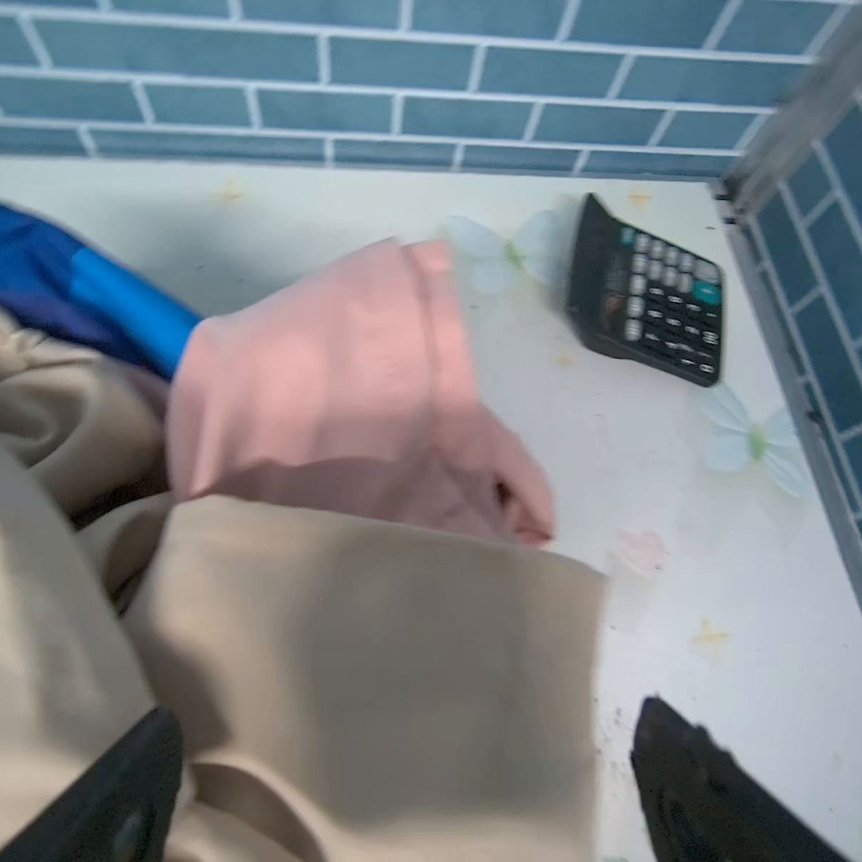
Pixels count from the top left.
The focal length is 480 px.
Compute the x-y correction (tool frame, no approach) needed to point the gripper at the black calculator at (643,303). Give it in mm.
right 202, up 8
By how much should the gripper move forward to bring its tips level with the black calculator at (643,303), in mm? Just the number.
336
